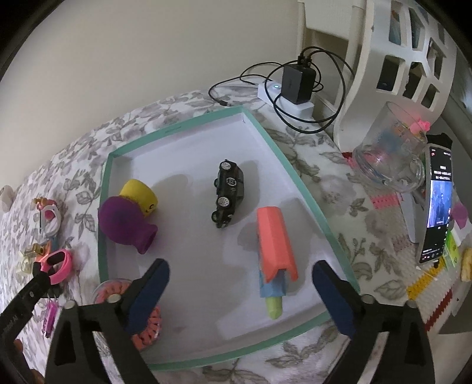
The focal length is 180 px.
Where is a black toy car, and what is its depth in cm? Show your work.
Location: (229, 193)
Opposite edges: (216, 193), (243, 195)
Size in the image = √((243 − 216)² + (195 − 193)²) = 27 px
Physical size ≈ 2.7 cm
Depth = focal length × physical size ÷ size in the image = 180 × 2.7 ÷ 27 = 18.0 cm
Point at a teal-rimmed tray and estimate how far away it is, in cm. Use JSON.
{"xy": [296, 179], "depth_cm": 18.4}
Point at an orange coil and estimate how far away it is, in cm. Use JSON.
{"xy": [154, 327], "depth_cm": 11.2}
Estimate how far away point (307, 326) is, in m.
0.117
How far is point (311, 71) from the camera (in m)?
0.206
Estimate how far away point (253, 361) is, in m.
0.121
